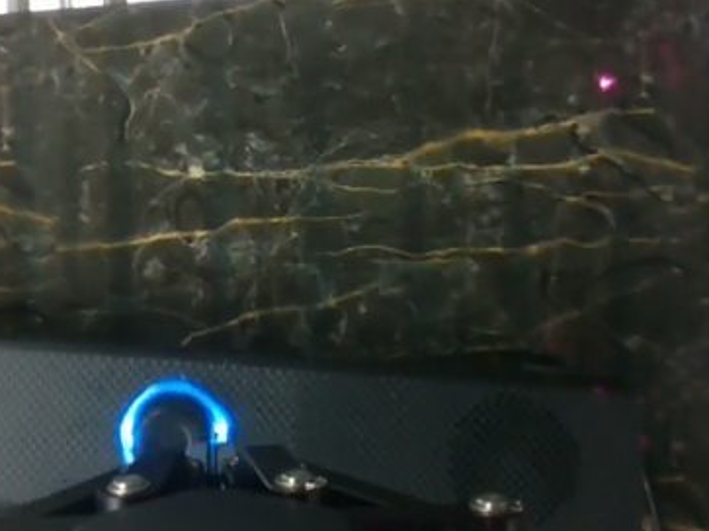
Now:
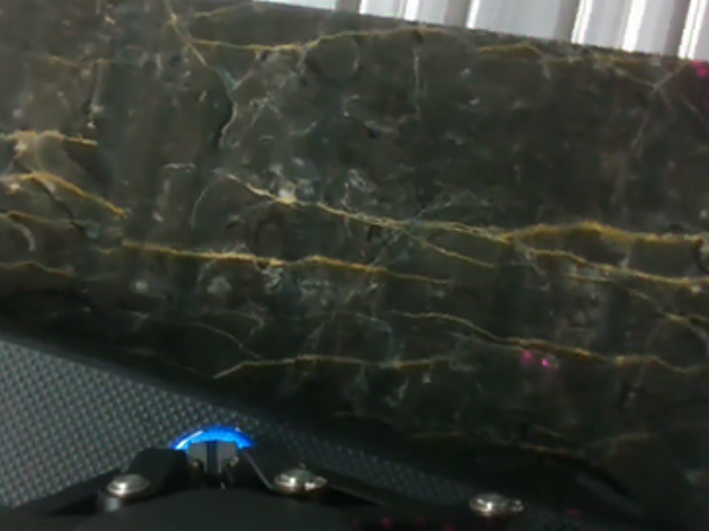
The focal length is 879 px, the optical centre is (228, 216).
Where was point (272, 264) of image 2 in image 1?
[197, 236]
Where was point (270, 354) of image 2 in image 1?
[214, 320]
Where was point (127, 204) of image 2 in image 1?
[54, 212]
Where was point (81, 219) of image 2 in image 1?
[14, 236]
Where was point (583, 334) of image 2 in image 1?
[492, 234]
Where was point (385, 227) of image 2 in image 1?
[291, 178]
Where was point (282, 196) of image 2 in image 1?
[192, 172]
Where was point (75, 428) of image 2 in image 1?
[35, 410]
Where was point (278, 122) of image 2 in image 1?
[173, 106]
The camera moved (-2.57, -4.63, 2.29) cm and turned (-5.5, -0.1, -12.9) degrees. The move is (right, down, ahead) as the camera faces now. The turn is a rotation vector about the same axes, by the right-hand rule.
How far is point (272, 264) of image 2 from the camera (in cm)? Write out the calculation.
In image 1: (197, 236)
Lens distortion: small
Without the rotation = (197, 236) rotated by (5.5, 0.1, 12.9) degrees = (204, 145)
Shift in y = 145 − 264 = -119 px
Pixels from centre = 145 − 216 = -71 px
Depth = (focal length × move down − pixels from centre × move ahead) / shift = (879 × (-4.63) − (-71) × 2.29) / (-119) = (-4069.77 − (-162.59)) / (-119) = -3907.18 / (-119) = 32.8 cm
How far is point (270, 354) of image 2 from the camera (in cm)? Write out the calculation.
In image 1: (214, 320)
Lens distortion: small
Without the rotation = (214, 320) rotated by (5.5, 0.1, 12.9) degrees = (202, 230)
Shift in y = 230 − 354 = -124 px
Pixels from centre = 230 − 216 = 14 px
Depth = (focal length × move down − pixels from centre × move ahead) / shift = (879 × (-4.63) − 14 × 2.29) / (-124) = (-4069.77 − 32.06) / (-124) = -4101.83 / (-124) = 33.1 cm
